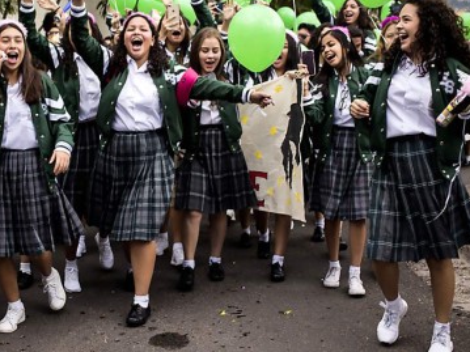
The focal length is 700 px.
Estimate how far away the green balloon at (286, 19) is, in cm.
973.4
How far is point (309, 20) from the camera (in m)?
9.59
